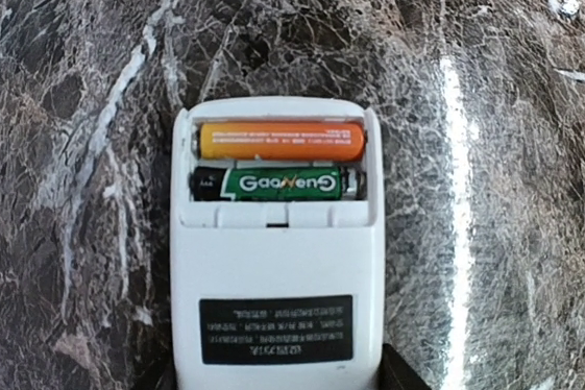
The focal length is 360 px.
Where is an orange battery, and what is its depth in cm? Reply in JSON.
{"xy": [286, 141], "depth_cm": 8.9}
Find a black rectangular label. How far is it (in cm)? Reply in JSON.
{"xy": [268, 331], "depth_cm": 7.9}
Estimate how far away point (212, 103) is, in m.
0.091
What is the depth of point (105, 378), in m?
0.095
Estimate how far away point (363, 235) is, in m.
0.084
